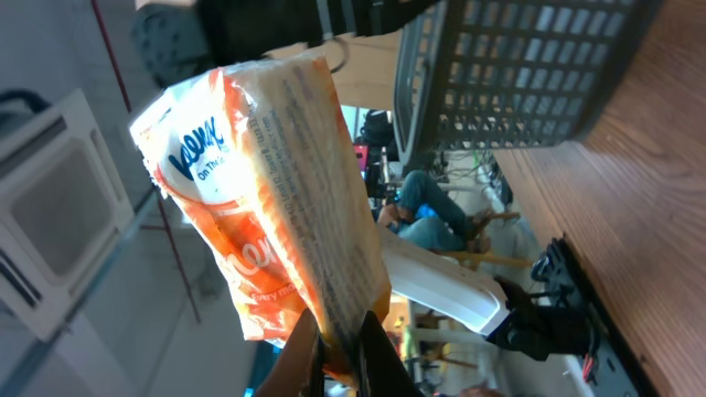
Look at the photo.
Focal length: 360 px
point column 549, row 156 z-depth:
619 mm
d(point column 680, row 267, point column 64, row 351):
3748 mm
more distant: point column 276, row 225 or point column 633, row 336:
point column 633, row 336
